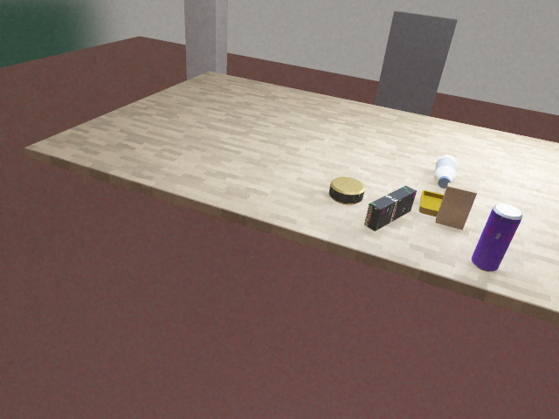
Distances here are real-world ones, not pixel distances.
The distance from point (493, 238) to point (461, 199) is 15.0 cm.
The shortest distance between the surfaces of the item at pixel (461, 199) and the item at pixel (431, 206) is 1.0 cm.
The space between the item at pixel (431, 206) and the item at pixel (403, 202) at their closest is 2.1 cm.
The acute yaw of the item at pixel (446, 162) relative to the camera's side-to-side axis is 69°.
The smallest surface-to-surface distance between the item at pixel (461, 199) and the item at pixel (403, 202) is 5.9 cm.
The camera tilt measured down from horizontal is 33°.
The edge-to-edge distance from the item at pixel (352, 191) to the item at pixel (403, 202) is 6.5 cm.
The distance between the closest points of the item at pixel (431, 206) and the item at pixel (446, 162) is 4.2 cm.
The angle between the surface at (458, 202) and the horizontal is 90°.
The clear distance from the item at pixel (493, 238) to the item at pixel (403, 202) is 18.1 cm.
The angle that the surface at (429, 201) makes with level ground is 1°.
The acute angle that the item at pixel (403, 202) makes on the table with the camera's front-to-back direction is 45°.
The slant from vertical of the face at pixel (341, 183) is 90°.
